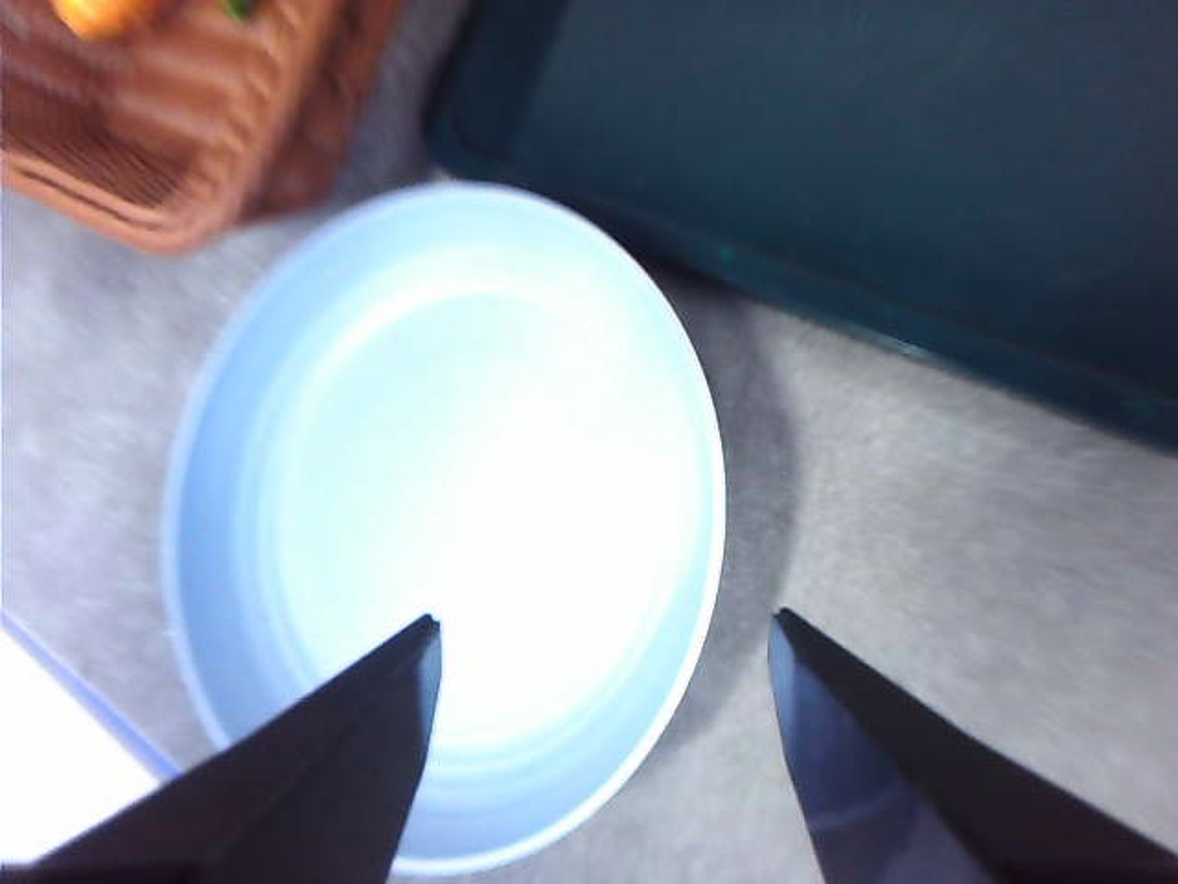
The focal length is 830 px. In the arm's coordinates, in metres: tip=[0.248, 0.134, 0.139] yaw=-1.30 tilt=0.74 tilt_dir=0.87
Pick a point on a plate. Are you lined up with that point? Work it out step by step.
Plate: at (451, 418)
Spot straight below the gripper: (801, 635)
Error right in the picture ≈ -0.110 m
Error up in the picture ≈ 0.068 m
Picture right, in the arm's axes = (cos(yaw), sin(yaw)) = (cos(-1.30), sin(-1.30)) = (0.267, -0.964)
Picture up, in the arm's axes = (-sin(yaw), cos(yaw)) = (0.964, 0.267)
Move = error right * picture right + error up * picture up = -0.110 * (0.267, -0.964) + 0.068 * (0.964, 0.267) = (0.036, 0.124) m
Target = tip + move = (0.248, 0.134) + (0.036, 0.124) = (0.284, 0.258) m
Length of the move = sqrt(0.036^2 + 0.124^2) = 0.129 m
Lined up (within 0.02 m)? 0.129 >= 0.02, so no
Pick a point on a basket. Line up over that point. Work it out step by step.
Basket: at (190, 127)
Spot straight below the gripper: (801, 635)
Error right in the picture ≈ -0.237 m
Error up in the picture ≈ 0.201 m
Picture right, in the arm's axes = (cos(yaw), sin(yaw)) = (cos(-1.30), sin(-1.30)) = (0.267, -0.964)
Picture up, in the arm's axes = (-sin(yaw), cos(yaw)) = (0.964, 0.267)
Move = error right * picture right + error up * picture up = -0.237 * (0.267, -0.964) + 0.201 * (0.964, 0.267) = (0.130, 0.282) m
Target = tip + move = (0.248, 0.134) + (0.130, 0.282) = (0.378, 0.416) m
Length of the move = sqrt(0.130^2 + 0.282^2) = 0.311 m
Lined up before the move (within 0.02 m)? 0.311 >= 0.02, so no
